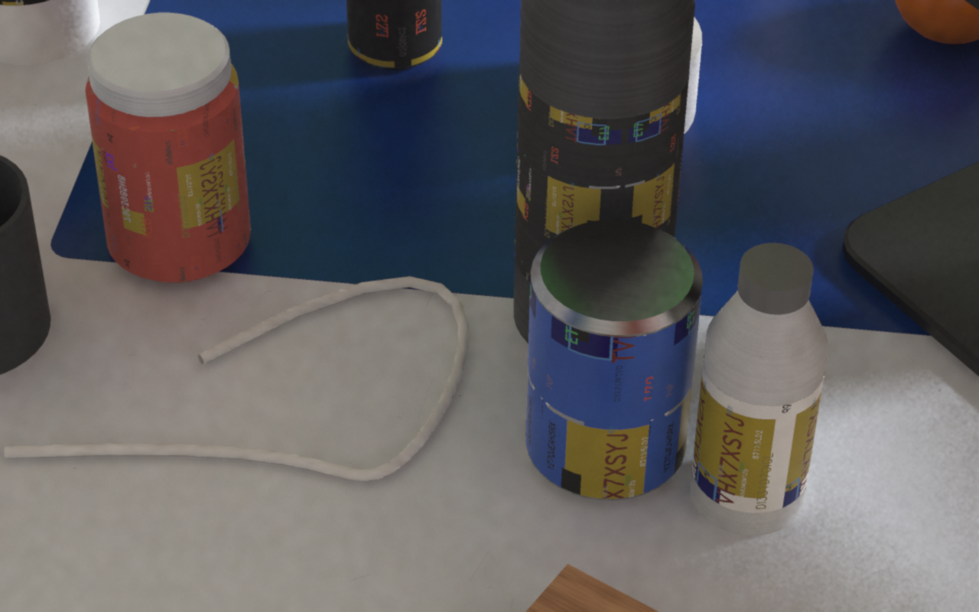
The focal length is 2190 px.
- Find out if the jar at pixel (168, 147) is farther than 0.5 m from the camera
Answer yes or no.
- yes
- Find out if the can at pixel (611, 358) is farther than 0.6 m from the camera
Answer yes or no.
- yes
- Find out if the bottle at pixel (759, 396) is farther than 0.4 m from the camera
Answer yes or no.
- yes
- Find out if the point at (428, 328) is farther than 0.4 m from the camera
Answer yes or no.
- yes
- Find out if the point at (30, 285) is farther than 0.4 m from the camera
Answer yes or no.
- yes
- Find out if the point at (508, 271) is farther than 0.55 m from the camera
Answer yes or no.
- yes
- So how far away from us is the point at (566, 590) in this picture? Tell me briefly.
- Looks like 0.914 m.
